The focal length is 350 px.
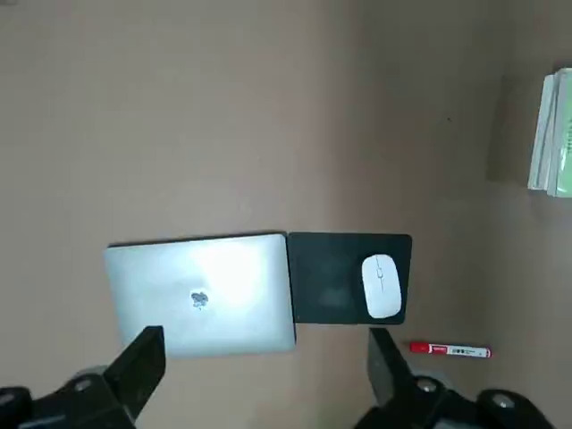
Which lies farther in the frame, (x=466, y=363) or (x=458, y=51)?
(x=466, y=363)

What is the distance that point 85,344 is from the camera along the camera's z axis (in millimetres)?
625

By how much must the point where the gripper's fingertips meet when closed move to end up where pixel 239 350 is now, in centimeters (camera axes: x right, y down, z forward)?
(-7.8, 18.3, 45.9)

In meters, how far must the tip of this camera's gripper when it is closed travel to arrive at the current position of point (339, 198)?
0.428

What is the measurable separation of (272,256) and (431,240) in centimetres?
26.7

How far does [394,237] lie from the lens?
575 millimetres

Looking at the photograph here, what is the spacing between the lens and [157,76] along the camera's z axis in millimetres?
530

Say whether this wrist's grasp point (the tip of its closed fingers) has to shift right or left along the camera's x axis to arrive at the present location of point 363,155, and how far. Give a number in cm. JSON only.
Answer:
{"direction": "right", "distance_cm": 12.9}

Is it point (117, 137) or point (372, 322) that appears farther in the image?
point (372, 322)

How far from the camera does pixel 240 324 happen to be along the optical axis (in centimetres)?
60.4

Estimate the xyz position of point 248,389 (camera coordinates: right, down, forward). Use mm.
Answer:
(-71, 314, 639)

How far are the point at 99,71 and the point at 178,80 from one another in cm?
12.2

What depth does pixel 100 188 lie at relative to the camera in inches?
22.29

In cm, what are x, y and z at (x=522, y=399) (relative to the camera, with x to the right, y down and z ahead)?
(6.1, 4.7, 8.9)

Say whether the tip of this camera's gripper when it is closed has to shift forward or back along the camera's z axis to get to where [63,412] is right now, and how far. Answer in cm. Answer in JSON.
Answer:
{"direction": "back", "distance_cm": 7.1}

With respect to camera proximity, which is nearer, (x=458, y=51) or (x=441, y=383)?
(x=441, y=383)

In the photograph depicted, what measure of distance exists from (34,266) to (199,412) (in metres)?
0.397

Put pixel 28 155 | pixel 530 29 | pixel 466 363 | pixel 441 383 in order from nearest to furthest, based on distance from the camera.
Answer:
pixel 441 383, pixel 530 29, pixel 28 155, pixel 466 363

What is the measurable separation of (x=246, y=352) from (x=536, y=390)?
53.6cm

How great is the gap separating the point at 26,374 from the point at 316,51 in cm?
76.7

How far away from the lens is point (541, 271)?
1.919 feet

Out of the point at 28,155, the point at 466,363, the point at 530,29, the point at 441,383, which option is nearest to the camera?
the point at 441,383

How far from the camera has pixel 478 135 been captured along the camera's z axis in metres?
0.542

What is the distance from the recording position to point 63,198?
1.871 feet

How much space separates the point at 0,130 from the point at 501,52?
789 mm

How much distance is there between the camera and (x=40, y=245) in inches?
23.12

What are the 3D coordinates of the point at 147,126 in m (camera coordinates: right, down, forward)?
(-0.220, -0.147, 0.545)
